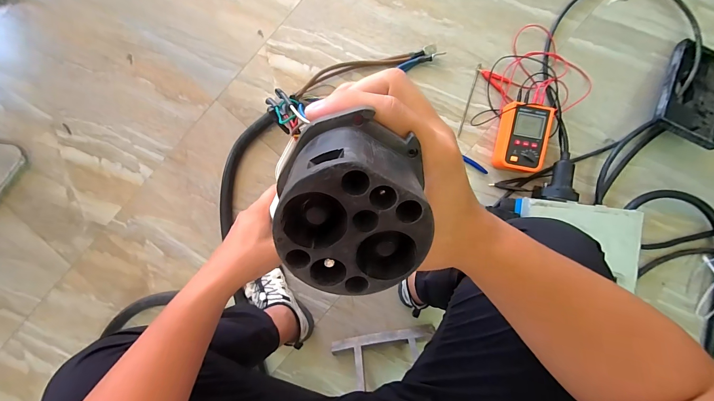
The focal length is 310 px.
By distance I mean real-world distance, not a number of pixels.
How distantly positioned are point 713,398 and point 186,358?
420 mm

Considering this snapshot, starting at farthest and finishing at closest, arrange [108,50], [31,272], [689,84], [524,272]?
1. [31,272]
2. [108,50]
3. [689,84]
4. [524,272]

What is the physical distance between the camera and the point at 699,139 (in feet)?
2.406

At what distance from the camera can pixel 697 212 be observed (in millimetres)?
783

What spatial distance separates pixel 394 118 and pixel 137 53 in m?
1.028

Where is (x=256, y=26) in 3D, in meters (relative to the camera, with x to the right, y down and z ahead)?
(-0.274, -0.476, 0.840)

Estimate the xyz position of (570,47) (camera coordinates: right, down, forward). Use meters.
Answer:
(0.563, -0.403, 0.810)

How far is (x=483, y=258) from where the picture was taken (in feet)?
0.648

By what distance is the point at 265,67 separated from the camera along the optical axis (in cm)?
84.1

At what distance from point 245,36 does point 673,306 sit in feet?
4.448

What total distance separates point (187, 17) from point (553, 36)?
0.990 m

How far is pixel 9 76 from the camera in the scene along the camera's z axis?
899 millimetres

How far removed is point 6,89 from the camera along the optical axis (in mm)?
896

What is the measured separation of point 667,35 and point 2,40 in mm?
1849

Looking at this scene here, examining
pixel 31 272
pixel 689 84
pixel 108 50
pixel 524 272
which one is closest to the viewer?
pixel 524 272

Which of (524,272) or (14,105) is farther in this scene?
(14,105)

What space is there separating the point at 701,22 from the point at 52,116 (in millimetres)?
1797

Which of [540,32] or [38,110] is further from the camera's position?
[38,110]

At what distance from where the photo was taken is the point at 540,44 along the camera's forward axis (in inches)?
31.75

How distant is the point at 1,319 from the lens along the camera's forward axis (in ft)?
2.850

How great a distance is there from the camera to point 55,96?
88.5 cm

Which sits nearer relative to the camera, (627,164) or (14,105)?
(627,164)

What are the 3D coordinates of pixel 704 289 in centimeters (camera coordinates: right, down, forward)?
(90.2, 23.2, 79.8)
